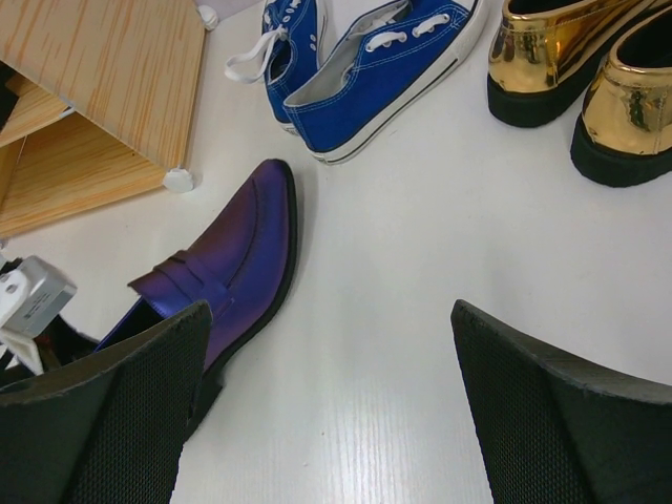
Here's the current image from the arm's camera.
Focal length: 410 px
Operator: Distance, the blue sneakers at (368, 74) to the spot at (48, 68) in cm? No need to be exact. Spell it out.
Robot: thirty centimetres
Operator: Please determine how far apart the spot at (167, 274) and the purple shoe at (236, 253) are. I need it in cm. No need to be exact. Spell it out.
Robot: six centimetres
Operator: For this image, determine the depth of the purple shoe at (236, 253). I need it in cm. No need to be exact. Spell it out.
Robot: thirty-six centimetres
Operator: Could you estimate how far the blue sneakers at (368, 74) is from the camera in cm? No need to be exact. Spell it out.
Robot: forty centimetres
